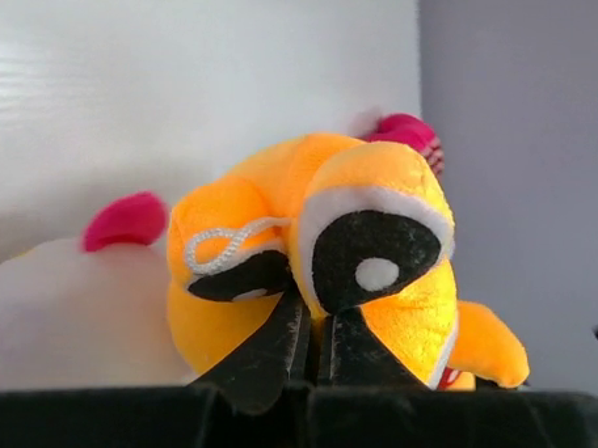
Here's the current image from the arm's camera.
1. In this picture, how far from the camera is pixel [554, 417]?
About 3.1 cm
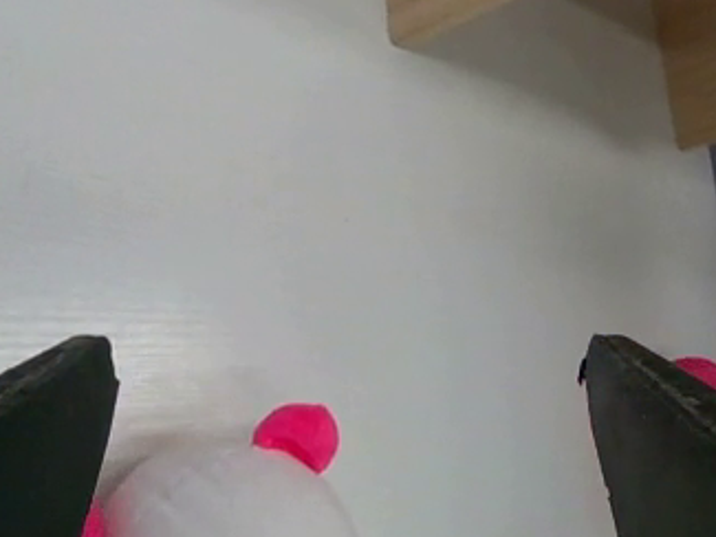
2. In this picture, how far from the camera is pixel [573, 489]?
About 55.3 cm
